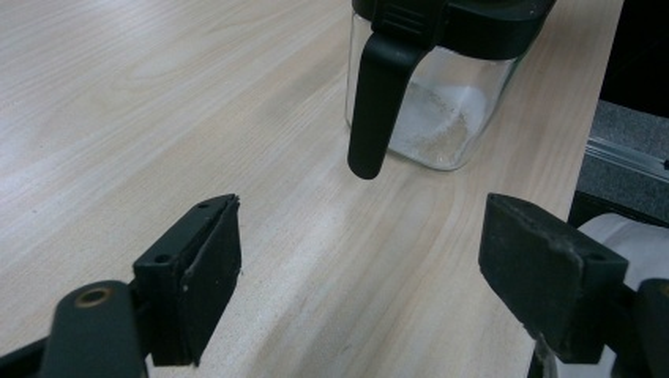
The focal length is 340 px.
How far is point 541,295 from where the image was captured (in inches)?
2.96

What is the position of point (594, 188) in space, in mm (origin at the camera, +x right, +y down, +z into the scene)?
(680, 0, 882)

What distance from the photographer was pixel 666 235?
268mm

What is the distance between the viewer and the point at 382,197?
0.172 metres

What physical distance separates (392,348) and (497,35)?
119mm

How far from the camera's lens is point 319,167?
182mm

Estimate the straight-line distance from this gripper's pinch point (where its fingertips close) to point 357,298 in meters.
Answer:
0.047

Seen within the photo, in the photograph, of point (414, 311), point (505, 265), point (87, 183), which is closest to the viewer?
point (505, 265)

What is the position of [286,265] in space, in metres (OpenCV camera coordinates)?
(-0.020, 0.033, 0.148)

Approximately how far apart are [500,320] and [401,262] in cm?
4.5

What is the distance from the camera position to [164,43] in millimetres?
249

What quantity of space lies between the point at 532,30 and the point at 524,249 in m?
0.085

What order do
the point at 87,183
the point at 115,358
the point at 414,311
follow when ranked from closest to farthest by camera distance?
the point at 115,358
the point at 414,311
the point at 87,183

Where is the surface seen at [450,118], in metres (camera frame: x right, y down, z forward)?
(0.054, -0.032, 0.156)

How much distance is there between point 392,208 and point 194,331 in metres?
0.117

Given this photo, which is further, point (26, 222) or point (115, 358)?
point (26, 222)

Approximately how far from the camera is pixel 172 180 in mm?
173

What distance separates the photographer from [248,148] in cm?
18.8

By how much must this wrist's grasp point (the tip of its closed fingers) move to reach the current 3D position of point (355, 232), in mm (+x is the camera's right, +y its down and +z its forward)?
(0, 14, 47)

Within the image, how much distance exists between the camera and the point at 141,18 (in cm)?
27.0

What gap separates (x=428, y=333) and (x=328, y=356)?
3.9 cm

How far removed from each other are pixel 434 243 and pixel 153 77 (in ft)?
0.664

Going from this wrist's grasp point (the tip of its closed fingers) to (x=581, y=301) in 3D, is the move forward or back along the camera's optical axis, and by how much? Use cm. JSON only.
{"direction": "back", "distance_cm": 4.7}

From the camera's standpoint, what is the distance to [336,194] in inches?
6.77

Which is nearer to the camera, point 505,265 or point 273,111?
point 505,265

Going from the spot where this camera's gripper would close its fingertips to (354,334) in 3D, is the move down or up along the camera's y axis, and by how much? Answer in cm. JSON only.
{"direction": "down", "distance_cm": 5.0}
